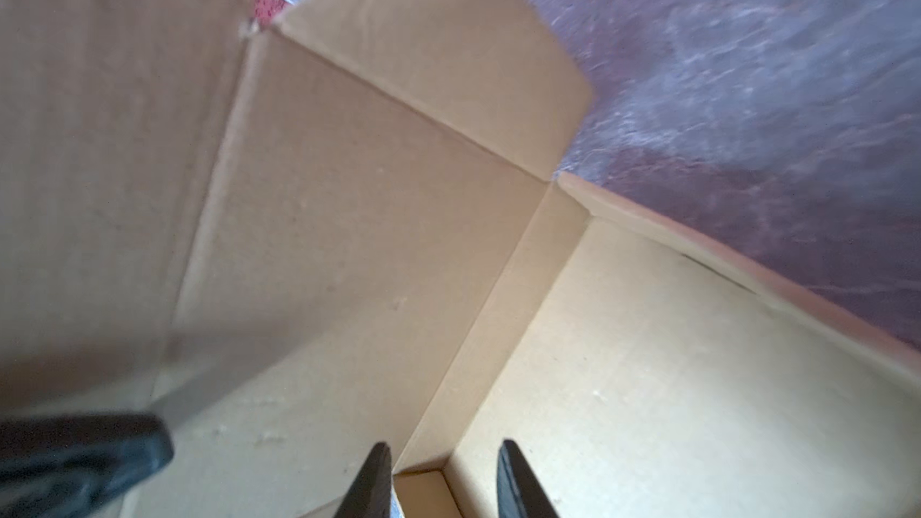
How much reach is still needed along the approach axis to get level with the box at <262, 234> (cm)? 1.8 cm forward.
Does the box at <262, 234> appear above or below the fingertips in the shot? In the shot, the box at <262, 234> is above the fingertips.
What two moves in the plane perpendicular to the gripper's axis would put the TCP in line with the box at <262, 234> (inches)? It's 1.6 in to the left and 2.1 in up.
